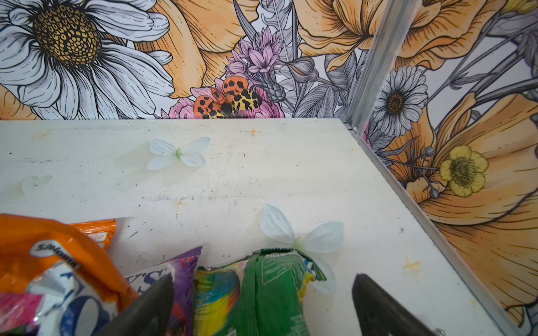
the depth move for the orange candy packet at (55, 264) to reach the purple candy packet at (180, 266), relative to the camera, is farther
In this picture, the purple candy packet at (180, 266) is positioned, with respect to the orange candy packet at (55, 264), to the right.
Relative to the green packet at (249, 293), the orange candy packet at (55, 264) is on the left in the image.
